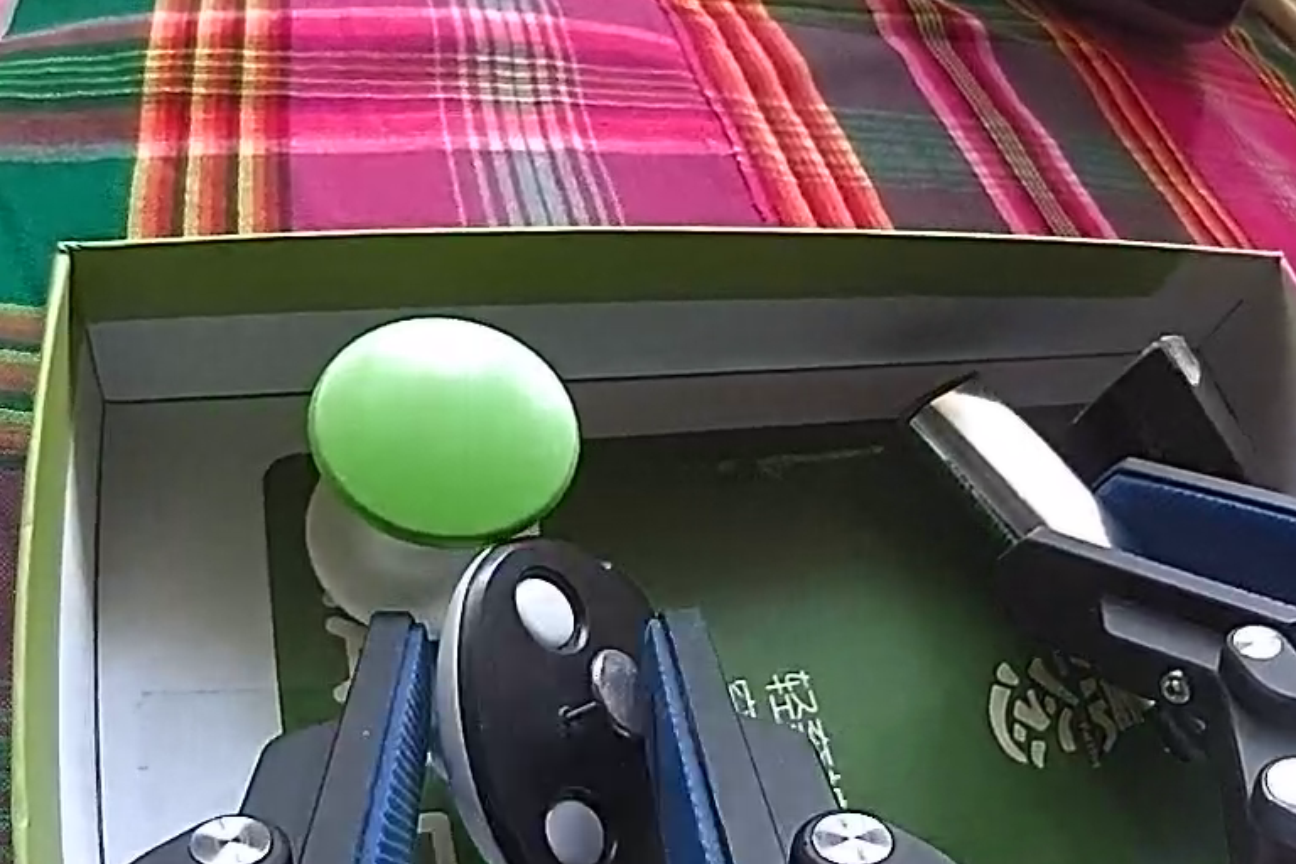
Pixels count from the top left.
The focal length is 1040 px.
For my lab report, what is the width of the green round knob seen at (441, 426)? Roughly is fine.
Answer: 3 cm.
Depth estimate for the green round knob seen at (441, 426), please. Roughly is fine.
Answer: 13 cm.
